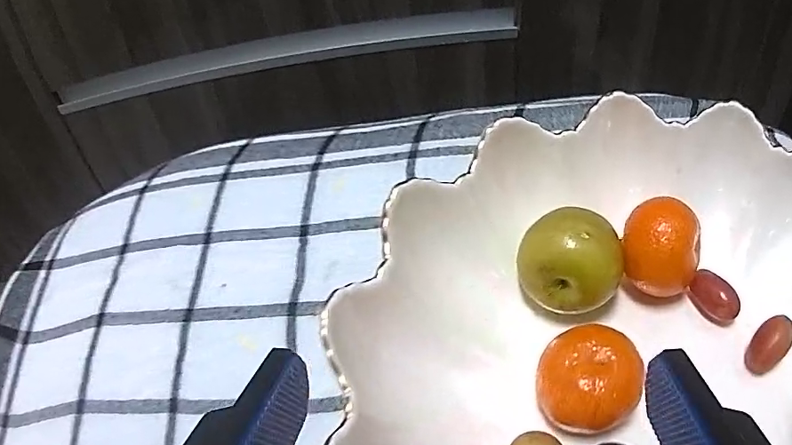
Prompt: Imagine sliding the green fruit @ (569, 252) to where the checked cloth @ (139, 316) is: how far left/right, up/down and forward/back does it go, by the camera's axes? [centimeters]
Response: Left 22.4 cm, down 4.0 cm, forward 3.0 cm

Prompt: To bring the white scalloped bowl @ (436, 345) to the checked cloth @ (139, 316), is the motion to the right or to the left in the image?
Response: Left

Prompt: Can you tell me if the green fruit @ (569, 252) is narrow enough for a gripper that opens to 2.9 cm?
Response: No

